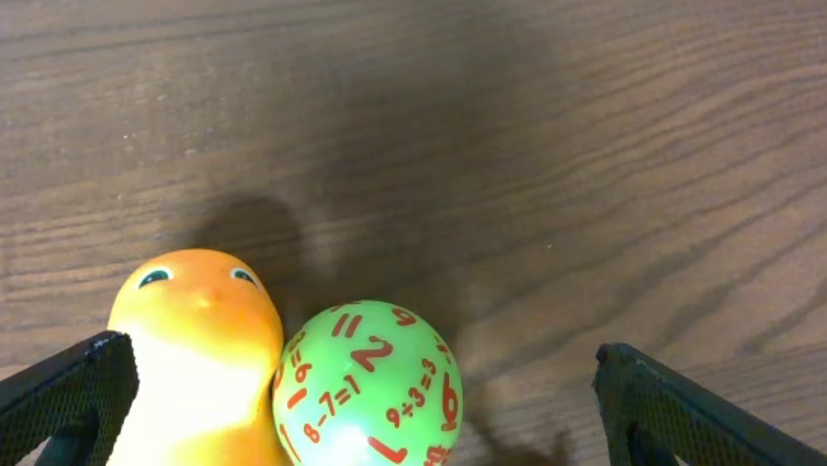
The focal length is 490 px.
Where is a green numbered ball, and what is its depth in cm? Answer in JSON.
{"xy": [368, 394], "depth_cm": 14.5}
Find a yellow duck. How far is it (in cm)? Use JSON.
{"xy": [195, 313], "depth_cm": 15.3}
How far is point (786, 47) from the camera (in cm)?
24.3
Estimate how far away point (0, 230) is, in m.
0.22
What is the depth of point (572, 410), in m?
0.20
